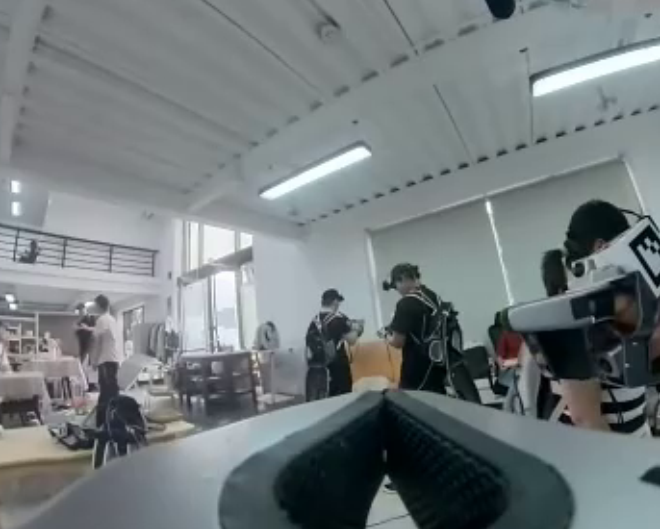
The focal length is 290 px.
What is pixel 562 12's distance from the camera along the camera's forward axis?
1011mm

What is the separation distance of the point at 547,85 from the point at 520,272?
2172 mm

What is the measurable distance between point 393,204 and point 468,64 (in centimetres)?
225.7

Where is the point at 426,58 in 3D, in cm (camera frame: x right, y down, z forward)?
(57.4, -129.6, 149.7)

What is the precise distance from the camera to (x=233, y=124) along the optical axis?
6.920 ft

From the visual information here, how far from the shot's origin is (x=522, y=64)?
1.529m

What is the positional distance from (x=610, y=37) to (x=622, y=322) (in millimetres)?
2514

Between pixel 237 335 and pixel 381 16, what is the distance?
180.20 inches

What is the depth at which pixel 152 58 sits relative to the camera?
1389mm

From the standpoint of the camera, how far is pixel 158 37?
49.62 inches

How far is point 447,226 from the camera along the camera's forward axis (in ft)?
11.197

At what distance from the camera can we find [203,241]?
16.037ft

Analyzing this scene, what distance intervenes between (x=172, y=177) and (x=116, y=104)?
111.4 centimetres

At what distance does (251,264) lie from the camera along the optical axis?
16.199 ft

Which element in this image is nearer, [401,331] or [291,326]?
[401,331]

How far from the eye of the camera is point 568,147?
7.899 feet

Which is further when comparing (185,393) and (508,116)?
(185,393)

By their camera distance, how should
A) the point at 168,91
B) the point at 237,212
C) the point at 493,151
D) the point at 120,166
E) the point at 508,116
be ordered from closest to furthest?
1. the point at 168,91
2. the point at 508,116
3. the point at 120,166
4. the point at 493,151
5. the point at 237,212

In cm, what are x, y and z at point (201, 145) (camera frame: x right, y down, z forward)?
(-112.7, -100.0, 231.4)

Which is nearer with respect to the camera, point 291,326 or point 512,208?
point 512,208

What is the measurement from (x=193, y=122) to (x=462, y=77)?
2056 millimetres

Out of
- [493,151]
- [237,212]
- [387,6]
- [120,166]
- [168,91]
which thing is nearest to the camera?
[387,6]

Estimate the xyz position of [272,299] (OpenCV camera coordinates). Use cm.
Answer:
(-95.5, 57.4, 481.7)
